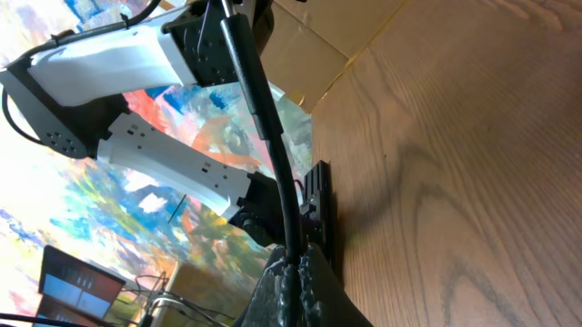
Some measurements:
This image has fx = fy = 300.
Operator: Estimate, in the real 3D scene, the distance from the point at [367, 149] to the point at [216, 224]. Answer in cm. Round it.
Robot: 101 centimetres
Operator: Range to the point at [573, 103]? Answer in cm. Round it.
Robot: 27 centimetres
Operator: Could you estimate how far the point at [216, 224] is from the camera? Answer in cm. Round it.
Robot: 138 centimetres
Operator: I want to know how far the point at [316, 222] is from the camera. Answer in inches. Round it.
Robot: 19 inches
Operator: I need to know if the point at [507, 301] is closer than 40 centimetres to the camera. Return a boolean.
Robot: true
